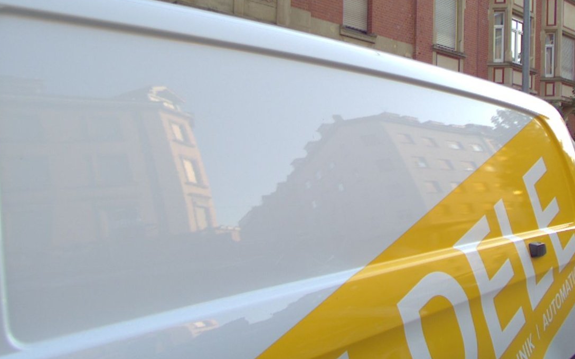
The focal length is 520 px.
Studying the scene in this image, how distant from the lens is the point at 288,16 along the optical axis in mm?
1364

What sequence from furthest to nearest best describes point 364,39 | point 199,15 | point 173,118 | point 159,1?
point 364,39 → point 199,15 → point 159,1 → point 173,118

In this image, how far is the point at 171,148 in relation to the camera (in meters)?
1.14

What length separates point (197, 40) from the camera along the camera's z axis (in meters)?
1.23

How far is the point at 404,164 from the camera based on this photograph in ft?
5.86

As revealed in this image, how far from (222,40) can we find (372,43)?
553mm

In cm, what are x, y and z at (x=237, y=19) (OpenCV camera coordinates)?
(-13, -39, 134)

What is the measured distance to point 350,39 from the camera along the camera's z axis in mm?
1611

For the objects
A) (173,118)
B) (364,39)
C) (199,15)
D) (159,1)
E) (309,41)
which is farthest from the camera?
(364,39)

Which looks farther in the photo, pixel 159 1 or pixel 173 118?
pixel 159 1

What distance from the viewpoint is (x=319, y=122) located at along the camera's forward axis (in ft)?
4.57

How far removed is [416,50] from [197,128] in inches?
34.5

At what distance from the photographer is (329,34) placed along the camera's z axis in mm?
1529

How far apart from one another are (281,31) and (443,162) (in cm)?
70

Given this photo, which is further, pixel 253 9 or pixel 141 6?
pixel 253 9

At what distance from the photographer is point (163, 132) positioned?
3.67 ft

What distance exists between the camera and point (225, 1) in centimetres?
125

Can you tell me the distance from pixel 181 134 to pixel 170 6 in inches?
13.6

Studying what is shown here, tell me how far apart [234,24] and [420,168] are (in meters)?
0.77

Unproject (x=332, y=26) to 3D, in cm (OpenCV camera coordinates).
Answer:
(13, -42, 148)

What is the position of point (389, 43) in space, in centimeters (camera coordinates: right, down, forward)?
(32, -42, 164)

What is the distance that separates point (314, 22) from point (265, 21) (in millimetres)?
133

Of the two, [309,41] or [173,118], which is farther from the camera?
[309,41]
